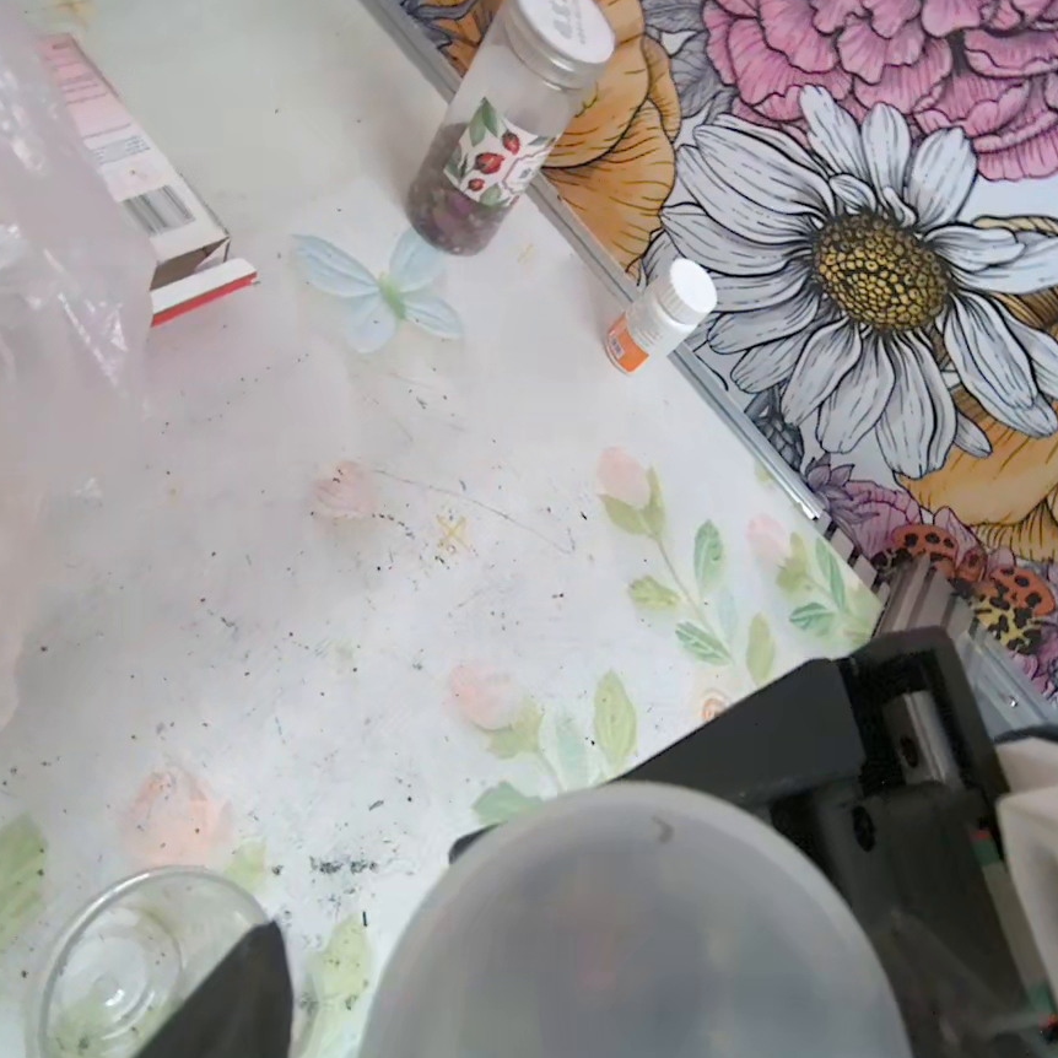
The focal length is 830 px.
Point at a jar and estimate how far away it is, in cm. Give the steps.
Position in the image: (546, 47)
Endpoints: (459, 88), (555, 141)
Apparent span = √((555 − 459)² + (141 − 88)²) = 110 px
True span ≈ 6.4 cm
Depth = focal length × true span ÷ apparent span = 830 × 6.4 ÷ 110 = 48.3 cm
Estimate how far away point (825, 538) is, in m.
0.708
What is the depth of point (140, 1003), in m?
0.195
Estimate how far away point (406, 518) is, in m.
0.477
